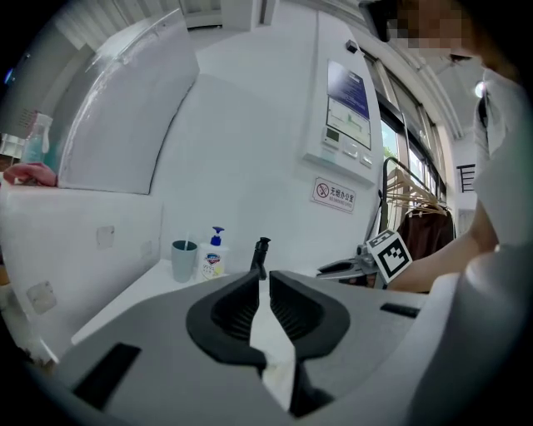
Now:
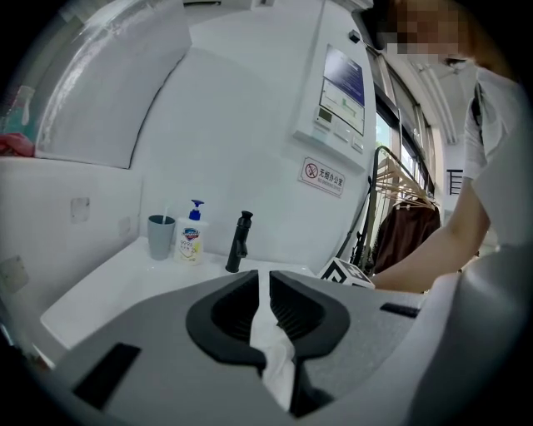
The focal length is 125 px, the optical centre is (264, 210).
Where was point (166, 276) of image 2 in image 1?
hidden
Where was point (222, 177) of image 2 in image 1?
[239, 202]
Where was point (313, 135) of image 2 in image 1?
[322, 156]
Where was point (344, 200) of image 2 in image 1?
[356, 216]
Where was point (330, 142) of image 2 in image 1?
[339, 161]
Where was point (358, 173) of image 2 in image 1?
[368, 187]
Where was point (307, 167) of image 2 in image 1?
[318, 187]
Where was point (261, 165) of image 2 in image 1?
[274, 189]
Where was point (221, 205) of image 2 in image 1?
[239, 229]
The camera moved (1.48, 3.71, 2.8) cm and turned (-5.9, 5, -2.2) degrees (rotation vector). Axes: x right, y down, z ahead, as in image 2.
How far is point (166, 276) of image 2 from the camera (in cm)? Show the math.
Match in image 1: hidden, so can't triangulate
Depth ≈ 25.6 cm
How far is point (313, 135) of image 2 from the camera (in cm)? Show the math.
Match in image 1: (322, 156)
Lens distortion: too large to triangulate
Depth ≈ 45.1 cm
